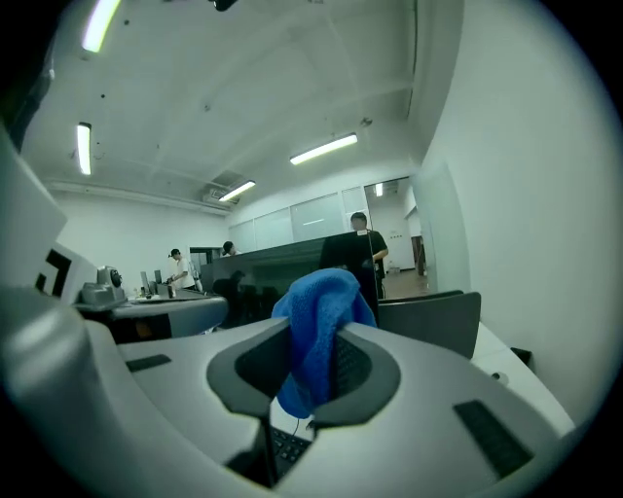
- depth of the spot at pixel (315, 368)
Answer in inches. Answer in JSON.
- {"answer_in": 3.2}
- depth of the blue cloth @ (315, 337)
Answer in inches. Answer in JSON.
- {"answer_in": 3.4}
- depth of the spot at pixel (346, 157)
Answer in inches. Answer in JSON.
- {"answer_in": 107.9}
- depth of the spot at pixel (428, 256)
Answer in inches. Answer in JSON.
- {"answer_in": 89.0}
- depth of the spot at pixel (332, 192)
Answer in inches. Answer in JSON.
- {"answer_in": 114.6}
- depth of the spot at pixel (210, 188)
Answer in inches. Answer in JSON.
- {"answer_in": 141.9}
